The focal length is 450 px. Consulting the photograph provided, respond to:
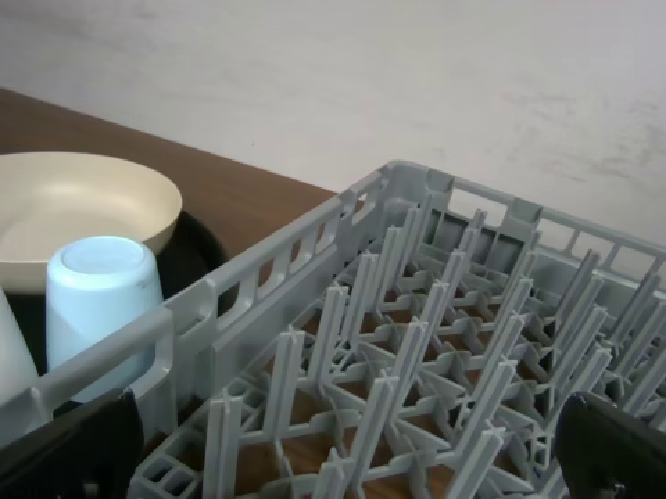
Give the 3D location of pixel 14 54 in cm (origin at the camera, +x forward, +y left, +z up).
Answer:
(75.2, 52.3, 32.1)

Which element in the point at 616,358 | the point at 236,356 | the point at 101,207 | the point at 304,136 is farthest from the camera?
the point at 304,136

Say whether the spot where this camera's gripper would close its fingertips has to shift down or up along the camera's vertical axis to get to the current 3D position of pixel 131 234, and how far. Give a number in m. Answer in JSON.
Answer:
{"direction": "up", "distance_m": 0.049}

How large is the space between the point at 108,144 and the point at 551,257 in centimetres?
60.9

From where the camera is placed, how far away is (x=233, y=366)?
294 mm

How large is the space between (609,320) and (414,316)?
0.212m

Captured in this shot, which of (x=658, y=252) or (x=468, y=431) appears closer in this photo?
(x=468, y=431)

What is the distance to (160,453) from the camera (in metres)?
0.243

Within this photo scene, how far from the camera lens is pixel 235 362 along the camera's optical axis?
295 millimetres

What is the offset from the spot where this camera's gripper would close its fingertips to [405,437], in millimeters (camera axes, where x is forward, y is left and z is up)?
(184, -42, -83)

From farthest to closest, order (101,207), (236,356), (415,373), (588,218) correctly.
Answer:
(588,218)
(101,207)
(415,373)
(236,356)

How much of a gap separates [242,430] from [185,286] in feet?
0.552

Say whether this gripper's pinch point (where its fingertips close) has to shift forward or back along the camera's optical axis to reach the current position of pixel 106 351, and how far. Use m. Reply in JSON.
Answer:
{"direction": "forward", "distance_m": 0.095}

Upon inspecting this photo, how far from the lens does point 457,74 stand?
537 millimetres

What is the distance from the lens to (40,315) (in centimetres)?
33.9

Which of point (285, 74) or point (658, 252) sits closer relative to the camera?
point (658, 252)

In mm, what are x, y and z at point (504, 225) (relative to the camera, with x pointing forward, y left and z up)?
(477, -185, 26)

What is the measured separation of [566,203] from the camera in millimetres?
555

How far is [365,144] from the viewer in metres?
0.616

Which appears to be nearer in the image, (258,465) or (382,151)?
(258,465)

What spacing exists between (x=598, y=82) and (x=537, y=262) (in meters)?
0.216

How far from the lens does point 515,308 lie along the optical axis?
435 mm

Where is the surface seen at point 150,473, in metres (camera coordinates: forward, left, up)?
(0.237, 0.095, -0.117)

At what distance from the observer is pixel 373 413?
8.91 inches

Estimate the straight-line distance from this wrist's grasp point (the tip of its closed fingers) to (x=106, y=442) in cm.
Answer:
4.6

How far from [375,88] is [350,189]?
239mm

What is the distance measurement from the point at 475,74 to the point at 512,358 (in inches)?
13.35
